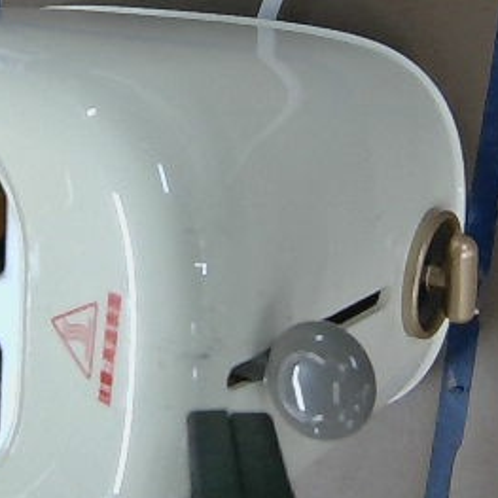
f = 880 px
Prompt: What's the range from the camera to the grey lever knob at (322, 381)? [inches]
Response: 6.9 inches.

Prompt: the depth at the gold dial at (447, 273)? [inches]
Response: 10.2 inches.

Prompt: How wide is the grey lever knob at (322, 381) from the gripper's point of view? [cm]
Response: 2.3 centimetres.

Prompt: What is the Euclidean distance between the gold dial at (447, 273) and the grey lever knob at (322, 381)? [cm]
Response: 9.7 centimetres.

